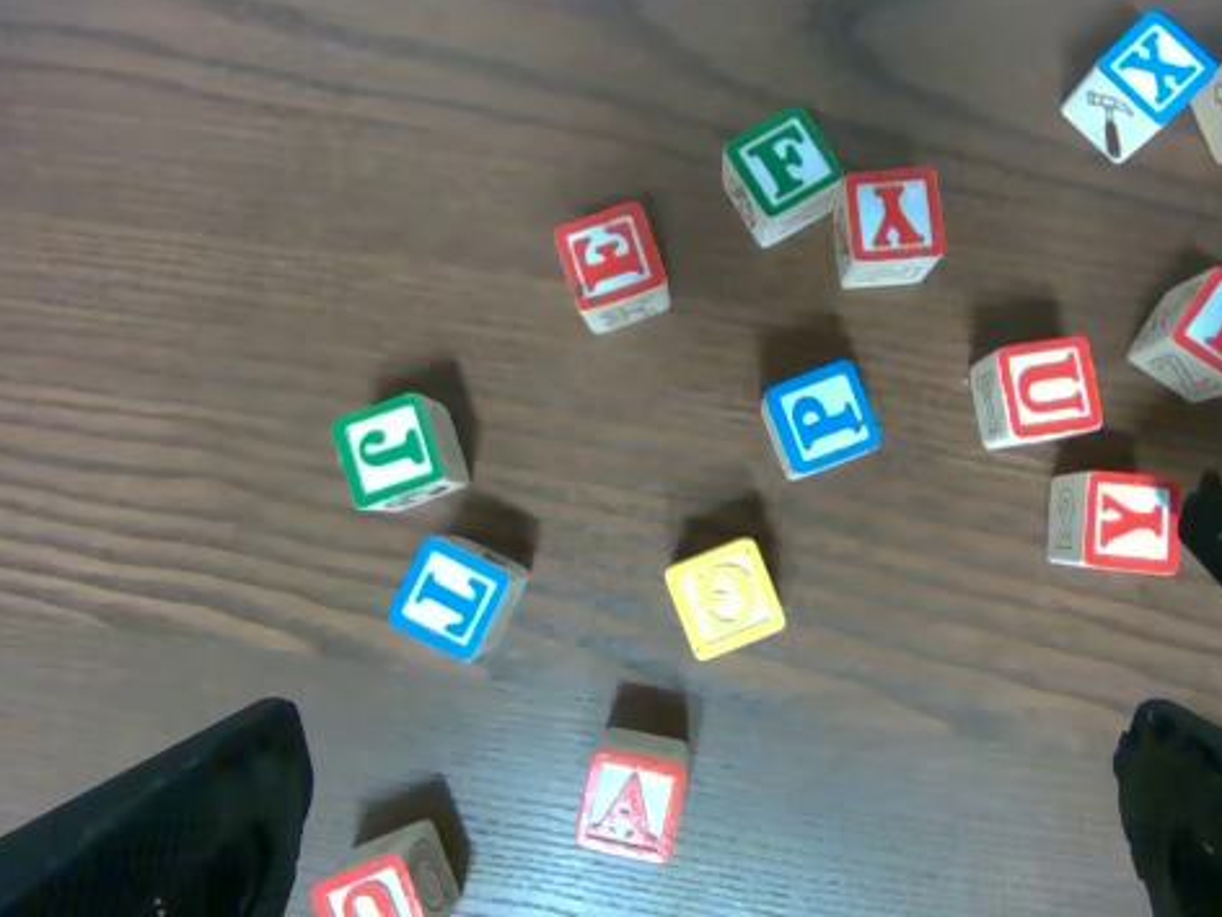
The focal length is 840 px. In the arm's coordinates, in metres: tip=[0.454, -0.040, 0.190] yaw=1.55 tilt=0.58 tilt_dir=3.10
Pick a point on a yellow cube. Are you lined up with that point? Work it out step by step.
Yellow cube: pixel (718, 581)
Where the gripper would land: (693, 625)
Error right in the picture: about 0.008 m
Error up in the picture: about 0.013 m
Picture right, in the arm's axes = (cos(yaw), sin(yaw)) = (cos(1.55), sin(1.55)) = (0.021, 1.000)
Picture up, in the arm's axes = (-sin(yaw), cos(yaw)) = (-1.000, 0.021)
Move = error right * picture right + error up * picture up = 0.008 * (0.021, 1.000) + 0.013 * (-1.000, 0.021) = (-0.013, 0.008) m
Target = tip + move = (0.454, -0.040) + (-0.013, 0.008) = (0.441, -0.032) m
Length of the move = sqrt((-0.013)^2 + 0.008^2) = 0.015 m
Lined up (within 0.02 m)? 0.015 < 0.02, so yes
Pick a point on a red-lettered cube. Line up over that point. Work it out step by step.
Red-lettered cube: pixel (604, 244)
Where the gripper would land: (693, 625)
Error right in the picture: about -0.030 m
Error up in the picture: about 0.120 m
Picture right, in the arm's axes = (cos(yaw), sin(yaw)) = (cos(1.55), sin(1.55)) = (0.021, 1.000)
Picture up, in the arm's axes = (-sin(yaw), cos(yaw)) = (-1.000, 0.021)
Move = error right * picture right + error up * picture up = -0.030 * (0.021, 1.000) + 0.120 * (-1.000, 0.021) = (-0.121, -0.027) m
Target = tip + move = (0.454, -0.040) + (-0.121, -0.027) = (0.333, -0.067) m
Length of the move = sqrt((-0.121)^2 + (-0.027)^2) = 0.124 m
Lined up to begin with (within 0.02 m)? 0.124 >= 0.02, so no
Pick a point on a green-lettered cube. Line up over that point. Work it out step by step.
Green-lettered cube: pixel (397, 436)
Where the gripper would land: (693, 625)
Error right in the picture: about -0.094 m
Error up in the picture: about 0.058 m
Picture right, in the arm's axes = (cos(yaw), sin(yaw)) = (cos(1.55), sin(1.55)) = (0.021, 1.000)
Picture up, in the arm's axes = (-sin(yaw), cos(yaw)) = (-1.000, 0.021)
Move = error right * picture right + error up * picture up = -0.094 * (0.021, 1.000) + 0.058 * (-1.000, 0.021) = (-0.060, -0.093) m
Target = tip + move = (0.454, -0.040) + (-0.060, -0.093) = (0.394, -0.133) m
Length of the move = sqrt((-0.060)^2 + (-0.093)^2) = 0.111 m
Lined up to begin with (within 0.02 m)? 0.111 >= 0.02, so no
